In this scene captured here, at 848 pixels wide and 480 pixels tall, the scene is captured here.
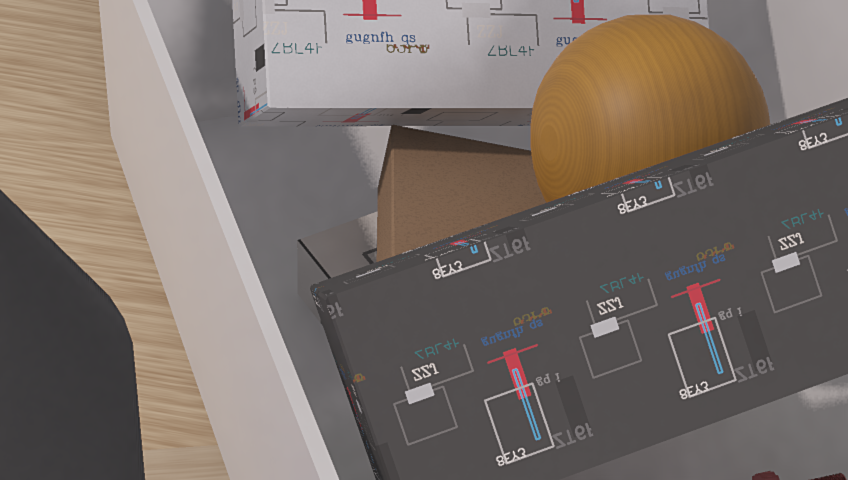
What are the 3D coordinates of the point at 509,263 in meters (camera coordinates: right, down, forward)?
(0.023, 0.006, 0.530)

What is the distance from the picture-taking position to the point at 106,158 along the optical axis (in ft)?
2.627

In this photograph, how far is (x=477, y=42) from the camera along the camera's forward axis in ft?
2.310

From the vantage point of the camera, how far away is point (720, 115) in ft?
2.019

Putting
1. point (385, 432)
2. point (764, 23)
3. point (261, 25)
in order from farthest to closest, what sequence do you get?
point (764, 23) → point (261, 25) → point (385, 432)

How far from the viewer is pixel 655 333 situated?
0.536 m

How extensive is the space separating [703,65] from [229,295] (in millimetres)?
168

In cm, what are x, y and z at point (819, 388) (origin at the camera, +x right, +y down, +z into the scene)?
(14.5, 5.5, 71.1)

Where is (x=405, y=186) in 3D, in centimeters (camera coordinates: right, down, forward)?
(-0.6, -1.9, 67.8)

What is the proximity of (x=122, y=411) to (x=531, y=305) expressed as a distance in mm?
179

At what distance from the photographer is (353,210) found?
0.776 m

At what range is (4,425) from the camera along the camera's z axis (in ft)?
1.159

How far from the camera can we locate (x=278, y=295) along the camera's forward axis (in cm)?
73.8

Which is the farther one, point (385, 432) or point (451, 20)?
point (451, 20)

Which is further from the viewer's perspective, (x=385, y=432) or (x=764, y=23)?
(x=764, y=23)

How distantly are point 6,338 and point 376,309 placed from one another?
7.27 inches

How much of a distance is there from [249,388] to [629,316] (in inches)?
5.07

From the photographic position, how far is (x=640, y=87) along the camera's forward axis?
0.614 meters

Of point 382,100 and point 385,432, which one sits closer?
point 385,432

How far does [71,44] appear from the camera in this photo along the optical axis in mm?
859

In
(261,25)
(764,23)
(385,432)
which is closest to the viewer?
(385,432)

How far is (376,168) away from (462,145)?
80 millimetres

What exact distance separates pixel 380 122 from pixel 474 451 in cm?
21.9
